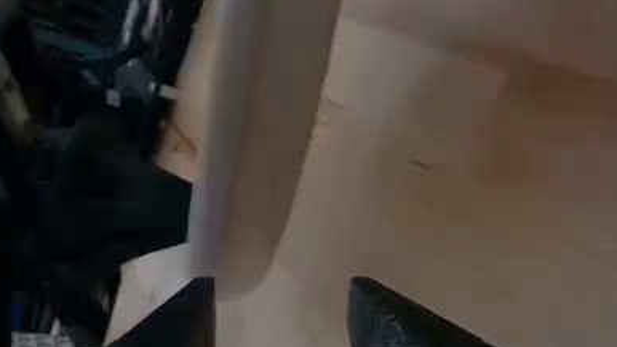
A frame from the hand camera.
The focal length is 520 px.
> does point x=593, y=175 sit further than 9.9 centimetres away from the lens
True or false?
True.
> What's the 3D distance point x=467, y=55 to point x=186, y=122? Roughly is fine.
That's roughly 28 centimetres.
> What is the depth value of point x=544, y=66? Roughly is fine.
The depth is 19 centimetres.
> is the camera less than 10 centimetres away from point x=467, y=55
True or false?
False.
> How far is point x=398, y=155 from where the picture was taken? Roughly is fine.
The camera is 23 centimetres from point x=398, y=155.
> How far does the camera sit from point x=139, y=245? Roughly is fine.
Close to 23 centimetres.
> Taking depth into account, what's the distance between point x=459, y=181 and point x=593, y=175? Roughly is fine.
About 5 centimetres apart.
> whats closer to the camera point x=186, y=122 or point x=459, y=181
Point x=459, y=181 is in front.
